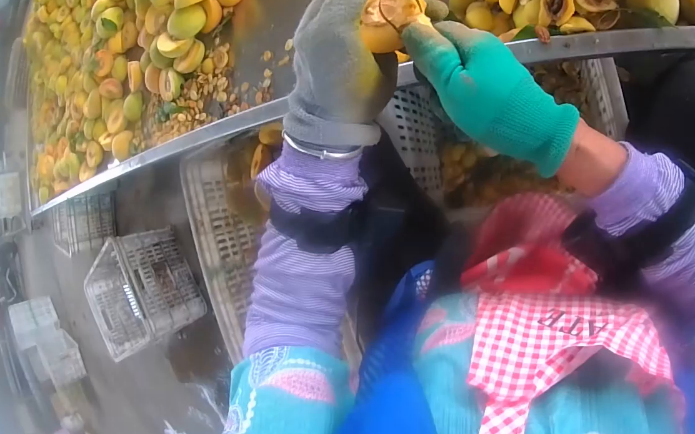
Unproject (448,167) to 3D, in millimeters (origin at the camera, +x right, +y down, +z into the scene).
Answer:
(204, -102, 756)

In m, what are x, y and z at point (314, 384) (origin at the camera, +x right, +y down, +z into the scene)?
(-0.029, 0.121, 0.261)

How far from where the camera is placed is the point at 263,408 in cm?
23.3

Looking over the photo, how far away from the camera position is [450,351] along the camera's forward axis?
0.770 ft

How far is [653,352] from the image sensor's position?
16.1cm

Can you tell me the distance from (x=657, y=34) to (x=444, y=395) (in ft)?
1.08

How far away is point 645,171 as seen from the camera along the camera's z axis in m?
0.18

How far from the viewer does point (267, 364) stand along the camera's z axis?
272mm

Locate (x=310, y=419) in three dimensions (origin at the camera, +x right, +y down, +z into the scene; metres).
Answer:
(-0.030, 0.133, 0.228)

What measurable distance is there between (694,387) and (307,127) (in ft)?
1.09

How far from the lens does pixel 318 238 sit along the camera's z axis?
0.31m

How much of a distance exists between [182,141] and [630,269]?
1.879ft

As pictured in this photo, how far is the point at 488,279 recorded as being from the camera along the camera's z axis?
14.97 inches

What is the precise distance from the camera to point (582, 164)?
0.20 m

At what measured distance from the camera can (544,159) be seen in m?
0.20
